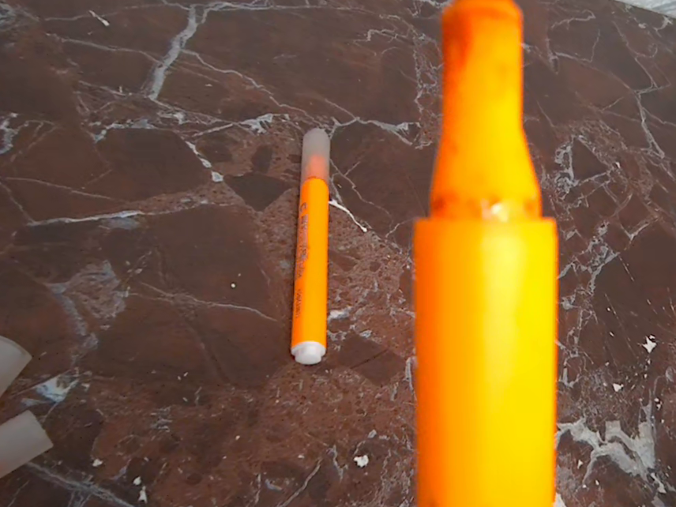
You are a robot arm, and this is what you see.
| range to the spot at (573, 313) | 0.326 m |
| depth to the spot at (49, 6) | 0.348 m |
| lens-to-spot at (184, 485) distance | 0.235 m |
| distance camera to the spot at (110, 271) | 0.275 m |
| the spot at (51, 151) z distance from camera | 0.301 m |
| the spot at (388, 345) camera distance | 0.284 m |
| the spot at (51, 151) distance from the spot at (113, 312) | 0.085 m |
